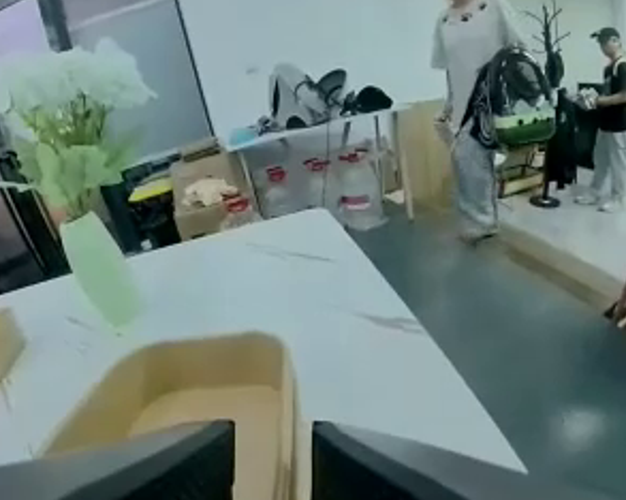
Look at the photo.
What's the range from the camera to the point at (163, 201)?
213.0 cm
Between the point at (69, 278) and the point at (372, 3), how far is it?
281.1 cm
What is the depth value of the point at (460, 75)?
154.4 cm
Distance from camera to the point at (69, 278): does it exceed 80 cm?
Nope
